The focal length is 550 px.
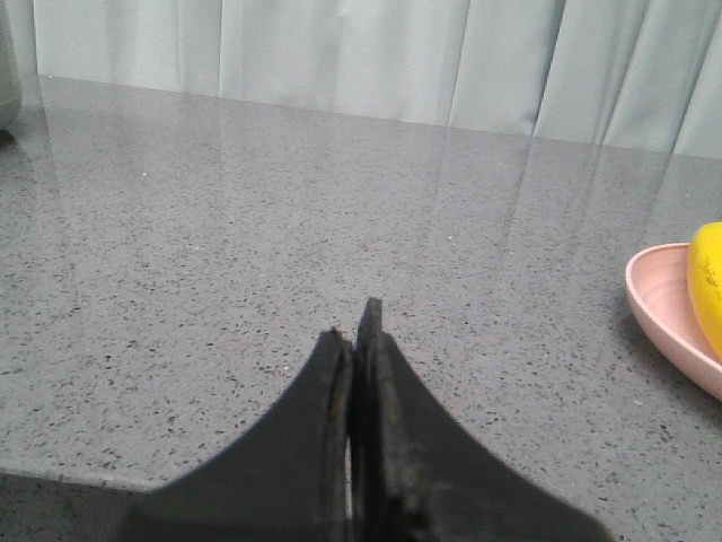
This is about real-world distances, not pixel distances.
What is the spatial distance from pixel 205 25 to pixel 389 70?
0.248 m

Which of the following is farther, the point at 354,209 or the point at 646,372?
the point at 354,209

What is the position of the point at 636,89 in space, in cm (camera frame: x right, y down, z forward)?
(35.8, -20.3, 72.7)

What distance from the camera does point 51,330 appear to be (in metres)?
0.251

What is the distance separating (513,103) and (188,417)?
2.122ft

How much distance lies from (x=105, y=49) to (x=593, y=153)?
0.659m

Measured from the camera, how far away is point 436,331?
283mm

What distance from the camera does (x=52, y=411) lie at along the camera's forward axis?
0.206 meters

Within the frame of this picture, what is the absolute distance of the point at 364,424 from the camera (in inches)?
4.12

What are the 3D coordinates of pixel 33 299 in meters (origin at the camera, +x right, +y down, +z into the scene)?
(-0.160, 0.026, 0.272)

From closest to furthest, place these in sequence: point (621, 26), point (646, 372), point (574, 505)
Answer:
point (574, 505)
point (646, 372)
point (621, 26)

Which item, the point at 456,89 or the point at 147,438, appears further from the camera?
the point at 456,89

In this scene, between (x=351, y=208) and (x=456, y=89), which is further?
(x=456, y=89)

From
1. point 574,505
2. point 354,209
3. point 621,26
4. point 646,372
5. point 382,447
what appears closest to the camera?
point 382,447

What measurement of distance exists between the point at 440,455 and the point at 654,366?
0.243 meters

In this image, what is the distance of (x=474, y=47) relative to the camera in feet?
2.344

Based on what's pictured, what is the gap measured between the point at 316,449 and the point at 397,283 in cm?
25.6

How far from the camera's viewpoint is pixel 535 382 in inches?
9.94

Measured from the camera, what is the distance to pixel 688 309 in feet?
1.038

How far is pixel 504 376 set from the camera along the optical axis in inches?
10.00

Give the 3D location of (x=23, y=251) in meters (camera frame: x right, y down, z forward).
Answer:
(-0.191, 0.003, 0.314)

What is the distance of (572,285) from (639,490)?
16.2cm

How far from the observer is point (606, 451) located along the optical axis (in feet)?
0.713
